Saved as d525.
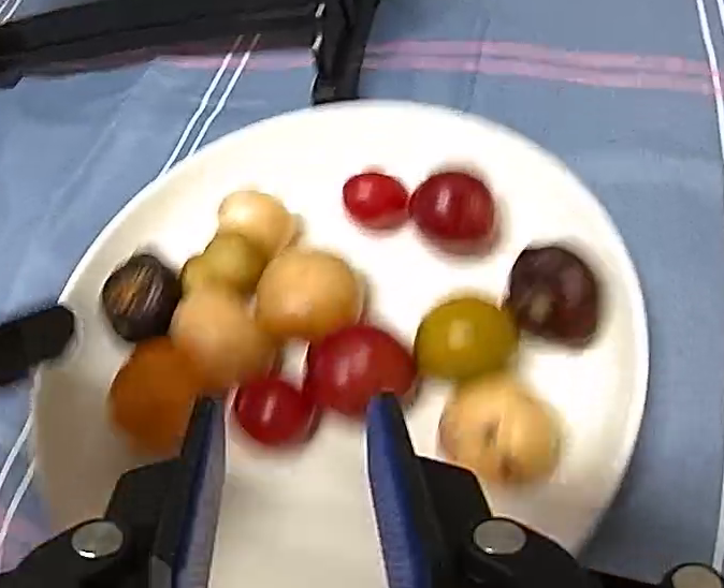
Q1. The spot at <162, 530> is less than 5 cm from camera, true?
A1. no

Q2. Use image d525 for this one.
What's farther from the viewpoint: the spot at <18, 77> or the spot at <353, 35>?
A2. spot at <18, 77>

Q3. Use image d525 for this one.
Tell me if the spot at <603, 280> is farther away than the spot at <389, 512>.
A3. yes

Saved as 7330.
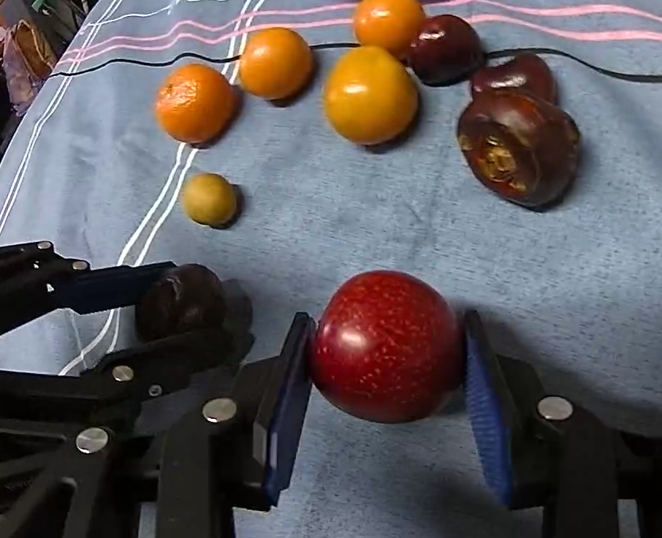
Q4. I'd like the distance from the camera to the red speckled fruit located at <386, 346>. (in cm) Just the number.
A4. 10.0

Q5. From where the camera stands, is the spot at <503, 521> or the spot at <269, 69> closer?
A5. spot at <503, 521>

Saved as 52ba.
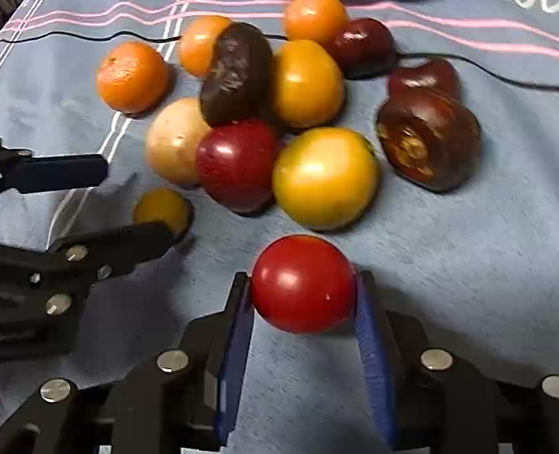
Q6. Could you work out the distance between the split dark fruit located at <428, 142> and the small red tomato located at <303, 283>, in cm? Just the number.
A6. 7.0

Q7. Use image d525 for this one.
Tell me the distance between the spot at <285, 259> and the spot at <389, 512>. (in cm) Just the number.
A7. 19.1

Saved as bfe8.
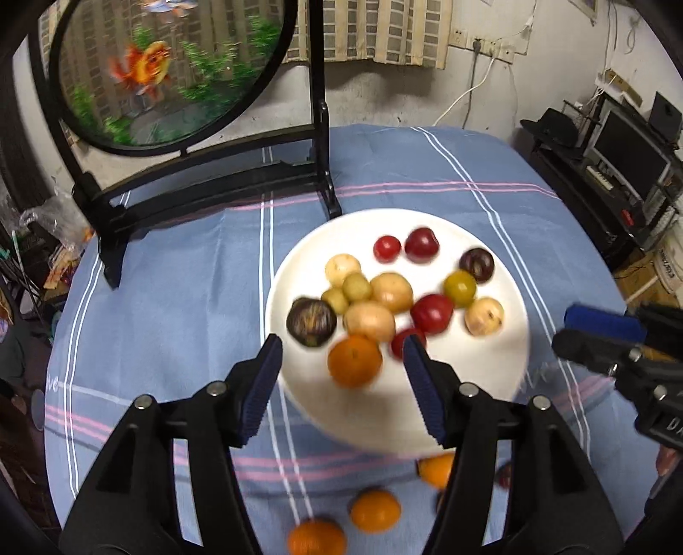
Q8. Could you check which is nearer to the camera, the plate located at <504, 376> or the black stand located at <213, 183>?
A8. plate

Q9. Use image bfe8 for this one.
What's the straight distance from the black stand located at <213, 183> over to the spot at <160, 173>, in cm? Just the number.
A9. 7.7

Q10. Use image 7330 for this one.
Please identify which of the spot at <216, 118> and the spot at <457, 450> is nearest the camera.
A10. spot at <457, 450>

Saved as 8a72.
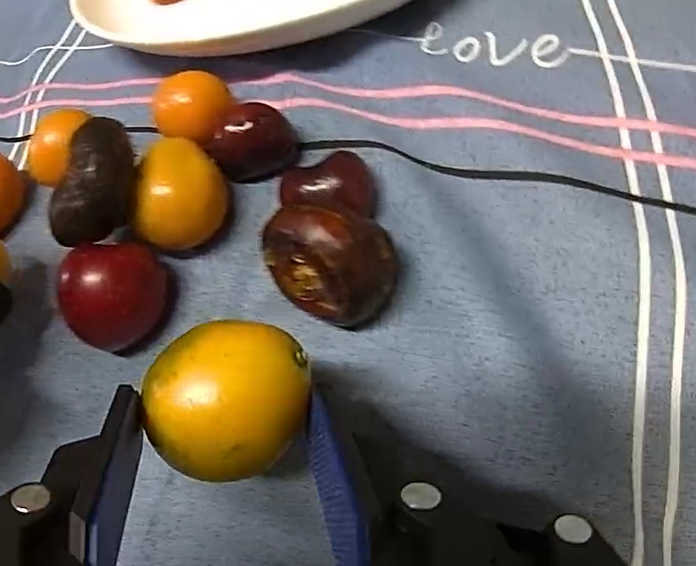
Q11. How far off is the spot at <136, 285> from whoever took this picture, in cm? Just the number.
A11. 16.3

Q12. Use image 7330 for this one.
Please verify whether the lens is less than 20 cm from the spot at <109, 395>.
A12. yes

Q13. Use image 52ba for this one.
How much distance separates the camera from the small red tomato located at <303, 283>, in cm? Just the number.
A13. 11.1

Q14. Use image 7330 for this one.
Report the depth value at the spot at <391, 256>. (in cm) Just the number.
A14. 16.5

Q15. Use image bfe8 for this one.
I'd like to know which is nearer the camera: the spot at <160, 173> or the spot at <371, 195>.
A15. spot at <160, 173>

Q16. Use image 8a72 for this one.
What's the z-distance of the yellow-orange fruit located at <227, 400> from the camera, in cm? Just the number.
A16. 10.5

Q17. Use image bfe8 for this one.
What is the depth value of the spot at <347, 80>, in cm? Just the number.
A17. 75.5

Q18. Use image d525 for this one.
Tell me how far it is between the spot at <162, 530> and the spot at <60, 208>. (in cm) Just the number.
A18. 33.6

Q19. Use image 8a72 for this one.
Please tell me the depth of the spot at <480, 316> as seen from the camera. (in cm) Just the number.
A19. 16.0

